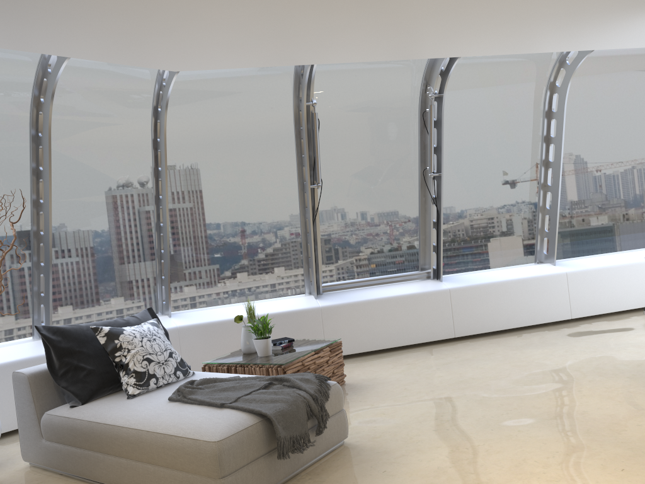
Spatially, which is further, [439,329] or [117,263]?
[439,329]

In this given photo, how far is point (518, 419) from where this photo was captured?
379cm

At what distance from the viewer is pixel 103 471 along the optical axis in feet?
11.1

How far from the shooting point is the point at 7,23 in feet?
11.2

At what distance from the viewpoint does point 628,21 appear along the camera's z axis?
15.5 feet

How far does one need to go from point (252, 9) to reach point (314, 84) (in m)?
2.35

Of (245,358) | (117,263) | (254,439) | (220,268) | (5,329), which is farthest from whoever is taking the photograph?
(220,268)

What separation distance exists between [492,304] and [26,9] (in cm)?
543

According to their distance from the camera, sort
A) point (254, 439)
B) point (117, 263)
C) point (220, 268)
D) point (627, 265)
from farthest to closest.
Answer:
point (627, 265) → point (220, 268) → point (117, 263) → point (254, 439)

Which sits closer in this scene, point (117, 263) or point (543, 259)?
point (117, 263)

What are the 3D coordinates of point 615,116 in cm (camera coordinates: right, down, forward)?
(367, -157, 700)

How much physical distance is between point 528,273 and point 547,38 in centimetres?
294

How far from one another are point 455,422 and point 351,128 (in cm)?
354

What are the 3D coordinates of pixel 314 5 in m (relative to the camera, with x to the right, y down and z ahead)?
(-0.05, -1.56, 3.69)

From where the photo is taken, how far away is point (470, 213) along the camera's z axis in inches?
272

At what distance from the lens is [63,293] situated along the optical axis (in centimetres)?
551

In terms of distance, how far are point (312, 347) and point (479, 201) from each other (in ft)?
10.3

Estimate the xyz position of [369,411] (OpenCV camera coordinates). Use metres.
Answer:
(0.36, 1.31, 4.32)

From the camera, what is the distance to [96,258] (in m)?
5.66

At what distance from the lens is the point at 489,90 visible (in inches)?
256

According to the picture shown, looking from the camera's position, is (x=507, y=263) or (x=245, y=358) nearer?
(x=245, y=358)

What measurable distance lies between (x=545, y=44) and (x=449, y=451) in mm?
3747

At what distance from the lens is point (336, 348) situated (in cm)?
512
